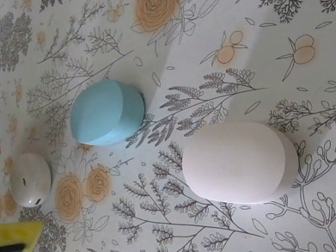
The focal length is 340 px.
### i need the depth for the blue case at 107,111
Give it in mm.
224

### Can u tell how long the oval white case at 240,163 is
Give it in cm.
6.0

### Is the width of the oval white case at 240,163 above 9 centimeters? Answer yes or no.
no

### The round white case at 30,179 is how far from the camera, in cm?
29.2

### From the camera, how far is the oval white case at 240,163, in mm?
161

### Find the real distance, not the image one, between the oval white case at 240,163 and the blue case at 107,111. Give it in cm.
10.8

